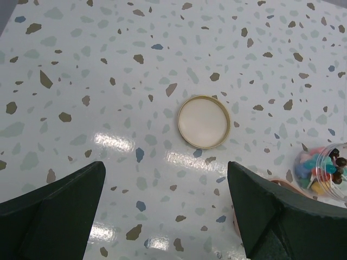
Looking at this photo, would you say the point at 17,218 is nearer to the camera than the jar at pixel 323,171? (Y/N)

Y

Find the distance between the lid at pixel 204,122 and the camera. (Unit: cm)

Somewhere near 33.9 cm.

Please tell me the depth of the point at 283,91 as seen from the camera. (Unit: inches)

Estimated at 14.8 in.

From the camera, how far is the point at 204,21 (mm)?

That's 382 mm.

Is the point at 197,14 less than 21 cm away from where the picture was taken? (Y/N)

N

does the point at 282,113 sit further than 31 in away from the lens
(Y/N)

N

